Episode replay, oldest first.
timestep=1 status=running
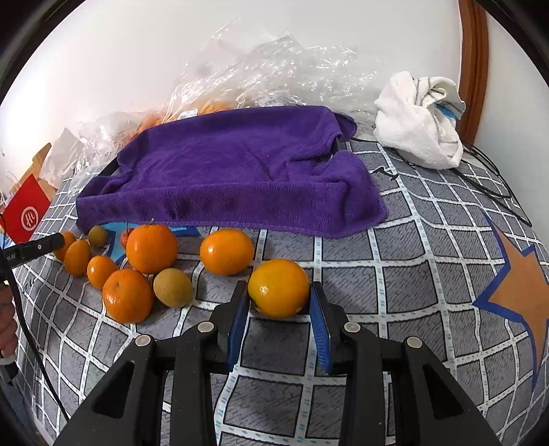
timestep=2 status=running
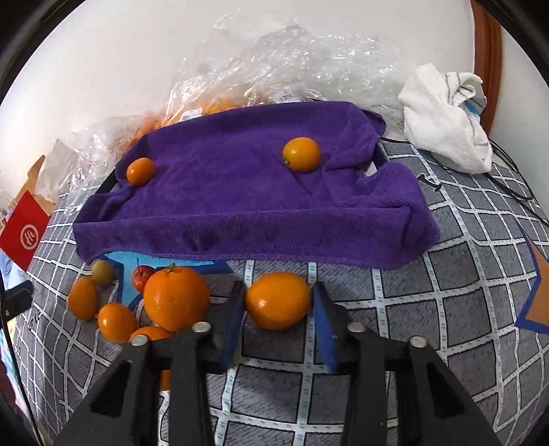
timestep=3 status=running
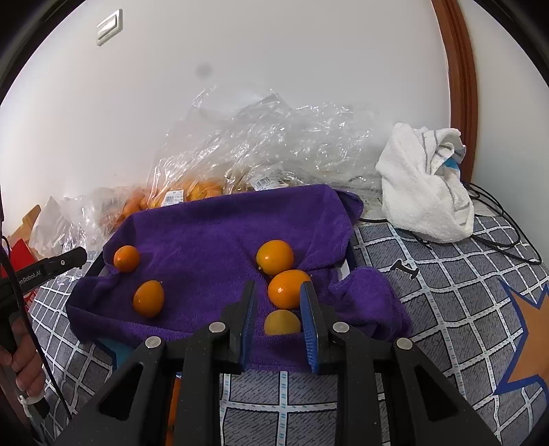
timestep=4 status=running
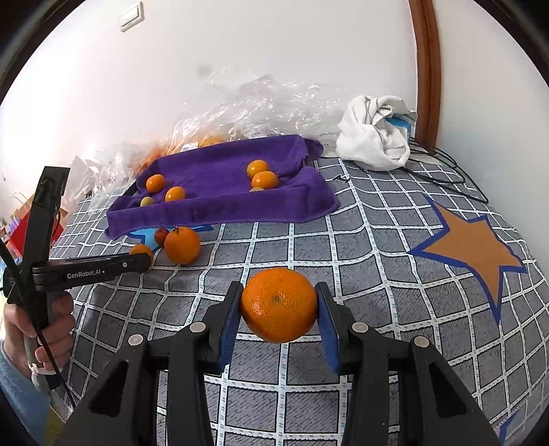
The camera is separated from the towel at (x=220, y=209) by 25 centimeters.
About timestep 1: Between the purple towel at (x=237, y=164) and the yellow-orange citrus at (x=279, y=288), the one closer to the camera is the yellow-orange citrus.
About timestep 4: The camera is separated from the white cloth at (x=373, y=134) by 28 centimeters.
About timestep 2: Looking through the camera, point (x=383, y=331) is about 10 centimeters away.
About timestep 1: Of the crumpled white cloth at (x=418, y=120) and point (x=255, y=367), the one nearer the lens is point (x=255, y=367).
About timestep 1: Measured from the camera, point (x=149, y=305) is 12 centimeters away.
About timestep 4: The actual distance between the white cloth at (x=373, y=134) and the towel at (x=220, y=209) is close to 26 centimeters.
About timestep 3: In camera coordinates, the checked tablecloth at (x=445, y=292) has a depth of 15 centimeters.
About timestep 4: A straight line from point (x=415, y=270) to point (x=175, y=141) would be 58 centimeters long.
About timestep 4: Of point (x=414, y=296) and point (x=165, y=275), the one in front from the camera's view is point (x=414, y=296).
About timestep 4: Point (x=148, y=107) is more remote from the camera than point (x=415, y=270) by 29 centimeters.
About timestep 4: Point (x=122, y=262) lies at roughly 16 centimeters from the camera.
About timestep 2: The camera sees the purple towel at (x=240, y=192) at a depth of 19 centimeters.
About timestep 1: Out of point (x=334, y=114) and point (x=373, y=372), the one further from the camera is point (x=334, y=114).
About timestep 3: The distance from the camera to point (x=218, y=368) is 6 centimeters.
